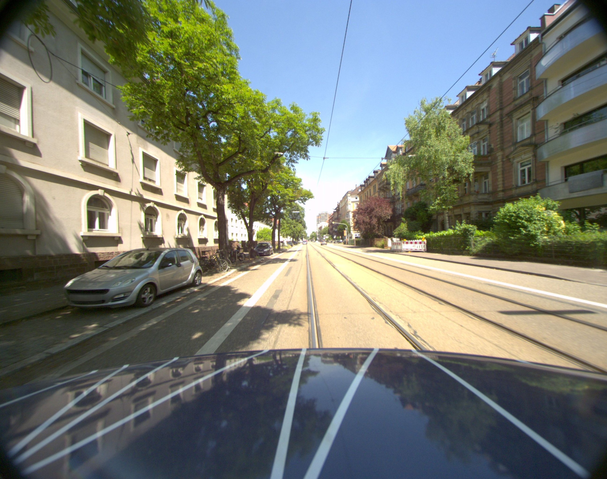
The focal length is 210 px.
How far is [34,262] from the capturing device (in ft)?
22.9

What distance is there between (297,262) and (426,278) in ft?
29.5

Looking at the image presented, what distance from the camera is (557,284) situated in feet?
23.9

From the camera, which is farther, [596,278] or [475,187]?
[475,187]

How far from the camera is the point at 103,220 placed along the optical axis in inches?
386

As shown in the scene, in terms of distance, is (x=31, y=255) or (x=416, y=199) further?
(x=416, y=199)

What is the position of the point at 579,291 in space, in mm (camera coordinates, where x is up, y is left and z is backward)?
(-1532, -8430, -6533)

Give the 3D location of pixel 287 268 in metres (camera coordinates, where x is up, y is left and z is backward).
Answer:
(-1.61, 1.01, -12.68)

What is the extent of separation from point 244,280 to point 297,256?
39.0 feet

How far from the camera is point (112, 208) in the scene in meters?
9.81

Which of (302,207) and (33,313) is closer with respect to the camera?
(33,313)

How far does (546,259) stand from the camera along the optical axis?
10.1 m

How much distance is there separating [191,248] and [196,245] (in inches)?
32.1

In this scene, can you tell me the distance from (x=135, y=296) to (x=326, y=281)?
20.8ft

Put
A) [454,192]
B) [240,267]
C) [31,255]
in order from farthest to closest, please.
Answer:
[454,192] > [240,267] > [31,255]

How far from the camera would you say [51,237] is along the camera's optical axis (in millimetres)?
7472

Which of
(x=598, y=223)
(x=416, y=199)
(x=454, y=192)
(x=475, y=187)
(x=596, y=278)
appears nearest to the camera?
(x=596, y=278)

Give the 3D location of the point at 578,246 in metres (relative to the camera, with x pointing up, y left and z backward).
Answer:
(-0.21, -11.41, -8.89)

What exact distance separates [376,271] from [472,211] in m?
15.0

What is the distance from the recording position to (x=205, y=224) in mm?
18933

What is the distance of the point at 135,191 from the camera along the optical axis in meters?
11.3

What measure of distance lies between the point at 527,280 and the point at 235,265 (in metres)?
15.2

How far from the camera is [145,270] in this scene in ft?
22.5
